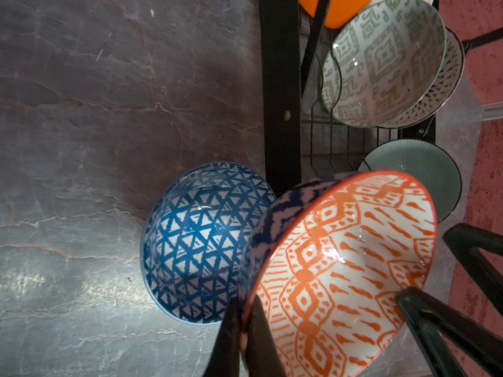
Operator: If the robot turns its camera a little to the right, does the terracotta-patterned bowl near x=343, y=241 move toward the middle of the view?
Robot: Yes.
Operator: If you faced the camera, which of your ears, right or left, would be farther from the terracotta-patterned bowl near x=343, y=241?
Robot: Right.
